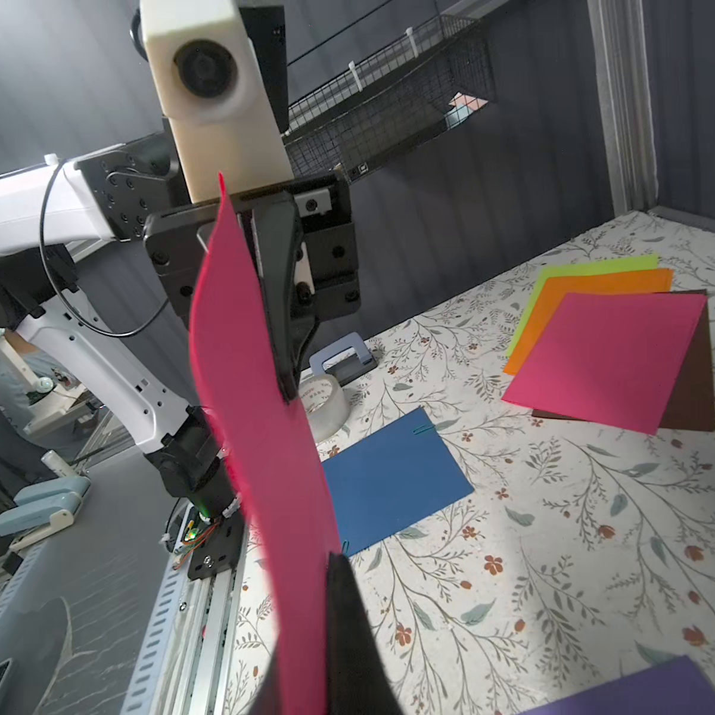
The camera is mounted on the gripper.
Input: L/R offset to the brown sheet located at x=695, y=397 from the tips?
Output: right by 340 mm
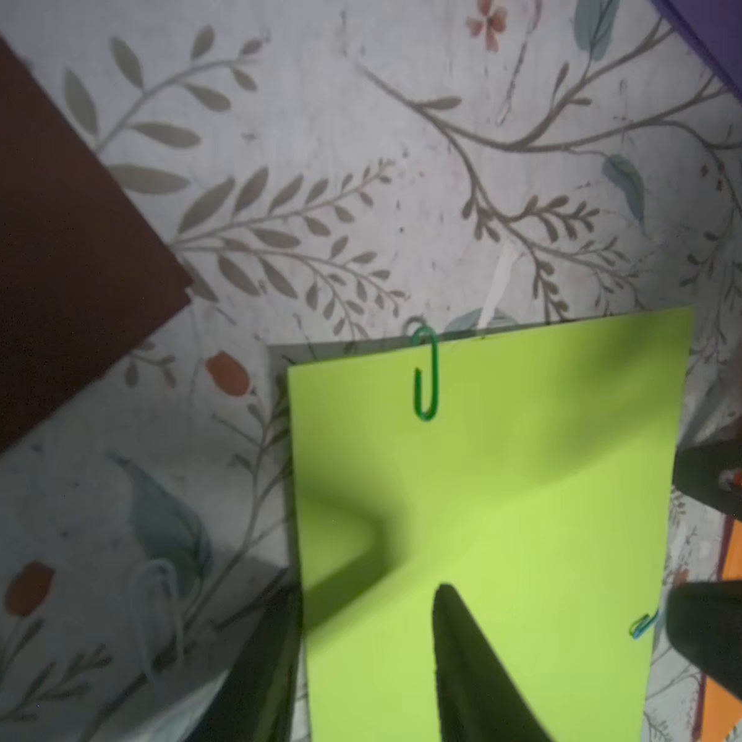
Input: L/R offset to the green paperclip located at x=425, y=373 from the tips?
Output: right by 15 mm
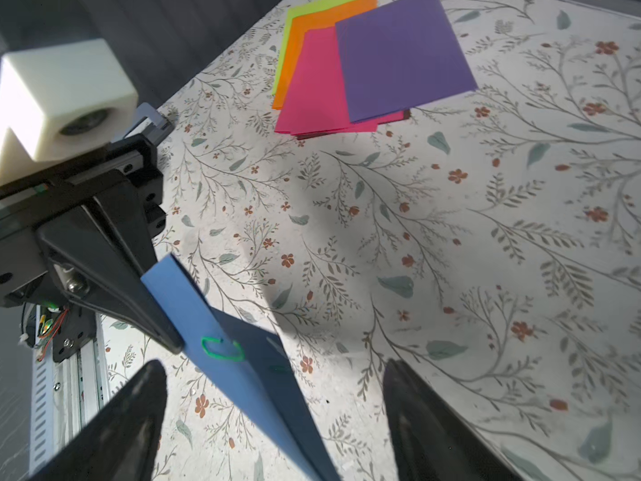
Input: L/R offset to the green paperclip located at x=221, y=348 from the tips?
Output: left by 23 mm
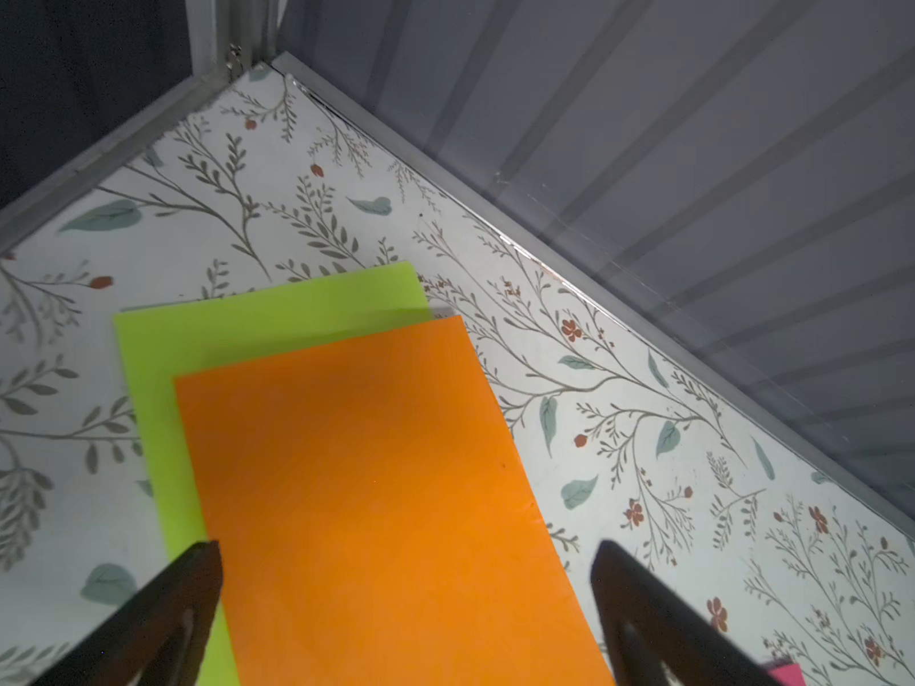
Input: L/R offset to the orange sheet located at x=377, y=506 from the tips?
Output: left by 11 mm
